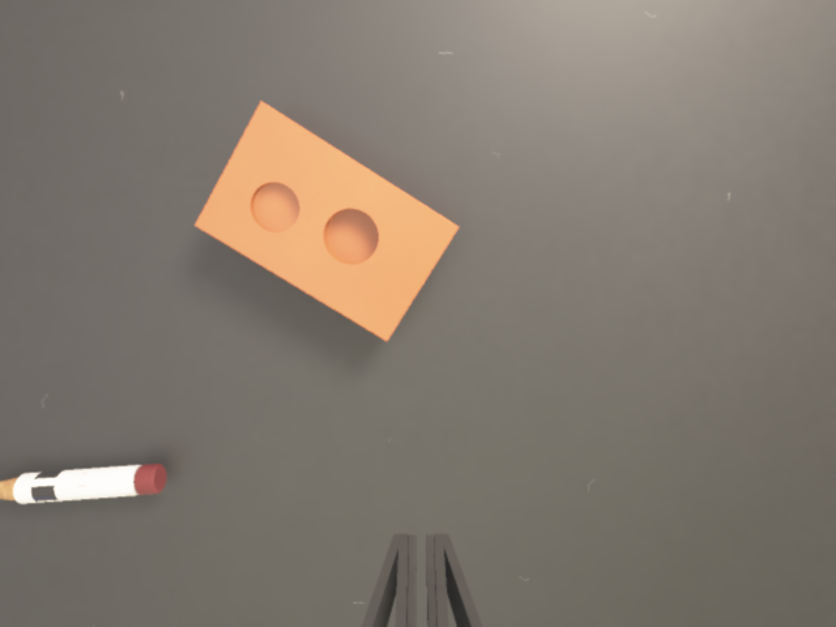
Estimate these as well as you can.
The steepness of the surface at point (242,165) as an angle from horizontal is 0 deg.
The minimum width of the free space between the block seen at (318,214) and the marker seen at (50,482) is 4 inches.
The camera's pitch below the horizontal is 79 deg.
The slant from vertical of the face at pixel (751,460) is 90 deg.
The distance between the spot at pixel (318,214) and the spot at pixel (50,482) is 7 inches.
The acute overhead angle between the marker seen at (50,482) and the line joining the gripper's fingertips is 4 deg.
